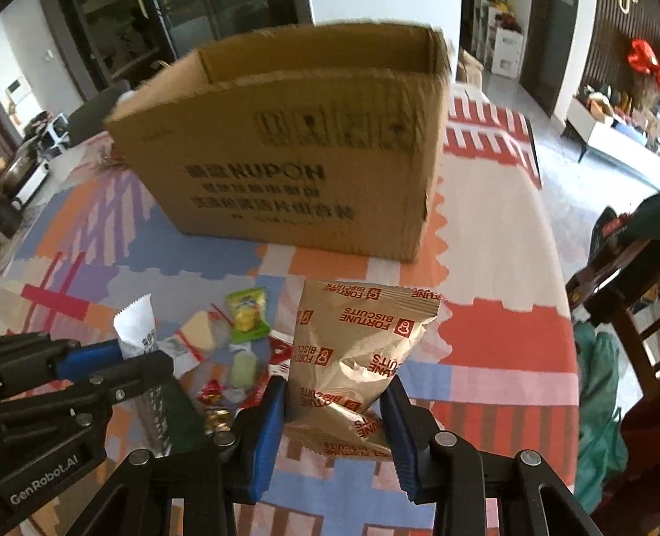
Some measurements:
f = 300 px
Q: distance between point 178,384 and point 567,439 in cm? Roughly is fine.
29

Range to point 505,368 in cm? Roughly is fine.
17

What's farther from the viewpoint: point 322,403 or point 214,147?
point 214,147

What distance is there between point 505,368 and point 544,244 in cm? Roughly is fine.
13

